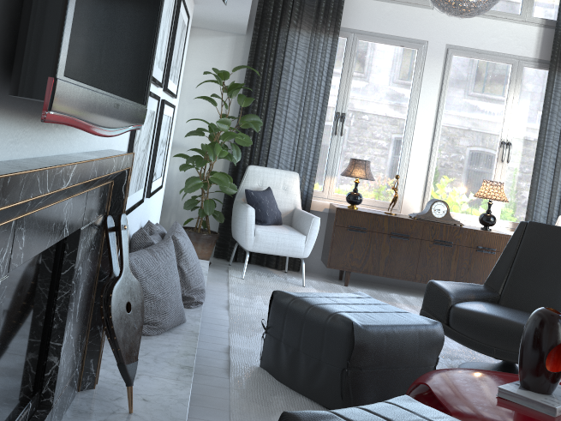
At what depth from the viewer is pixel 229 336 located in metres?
3.99

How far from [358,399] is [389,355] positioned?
22 cm

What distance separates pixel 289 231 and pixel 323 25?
178 cm

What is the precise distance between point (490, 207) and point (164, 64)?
3542 mm

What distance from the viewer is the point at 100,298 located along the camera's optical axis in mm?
2253

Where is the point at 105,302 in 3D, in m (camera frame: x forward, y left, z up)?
(2.25, 0.52, -0.27)

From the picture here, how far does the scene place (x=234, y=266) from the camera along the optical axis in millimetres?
6168

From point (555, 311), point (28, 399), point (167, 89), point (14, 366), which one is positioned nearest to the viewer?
point (14, 366)

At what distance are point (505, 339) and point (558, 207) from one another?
3.06m

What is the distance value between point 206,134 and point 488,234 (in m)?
2.40

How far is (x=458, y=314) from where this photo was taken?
12.9 ft

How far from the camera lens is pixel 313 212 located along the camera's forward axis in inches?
256

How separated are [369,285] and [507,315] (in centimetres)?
255

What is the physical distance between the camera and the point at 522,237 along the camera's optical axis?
444 centimetres

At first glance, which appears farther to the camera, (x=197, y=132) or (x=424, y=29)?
(x=424, y=29)

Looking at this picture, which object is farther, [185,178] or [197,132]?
[185,178]

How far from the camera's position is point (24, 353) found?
1751 millimetres

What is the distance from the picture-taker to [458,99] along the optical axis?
21.4 ft

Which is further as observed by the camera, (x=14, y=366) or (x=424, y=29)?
(x=424, y=29)

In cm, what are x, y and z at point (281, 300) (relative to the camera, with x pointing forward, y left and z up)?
(343, 0, -40)

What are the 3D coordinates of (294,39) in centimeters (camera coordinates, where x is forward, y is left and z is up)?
(623, -12, 142)

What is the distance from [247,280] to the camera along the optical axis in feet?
18.4

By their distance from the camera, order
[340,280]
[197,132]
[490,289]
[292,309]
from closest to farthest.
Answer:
1. [292,309]
2. [490,289]
3. [197,132]
4. [340,280]
